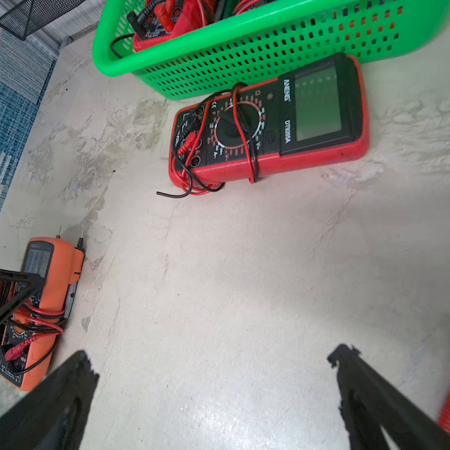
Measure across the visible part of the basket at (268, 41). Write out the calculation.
True size ≈ 32.5 cm
Edge pixels: (92, 49), (414, 49)
Size in pixels = 414 − 92 = 322 px
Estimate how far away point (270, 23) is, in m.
0.181
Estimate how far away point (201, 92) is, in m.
0.316
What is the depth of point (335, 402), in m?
0.180
